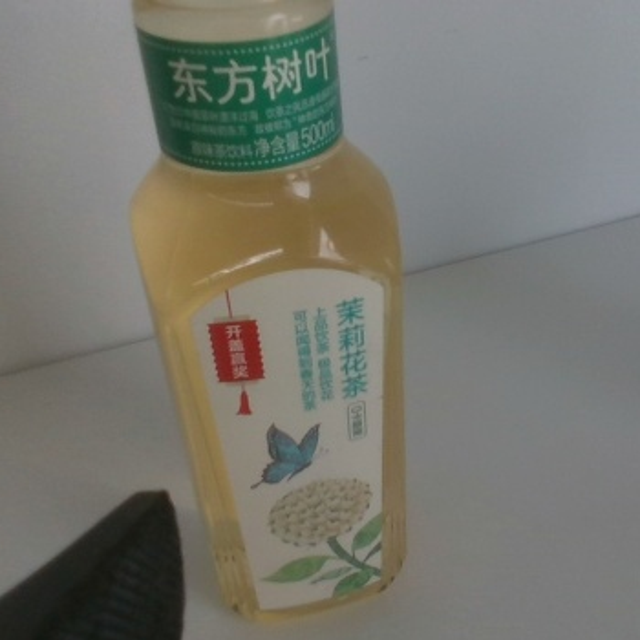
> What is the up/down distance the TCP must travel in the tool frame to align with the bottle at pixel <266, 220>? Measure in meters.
0.028 up
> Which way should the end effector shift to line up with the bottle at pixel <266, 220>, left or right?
left
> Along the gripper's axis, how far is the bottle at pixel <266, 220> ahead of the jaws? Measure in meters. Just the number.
0.070
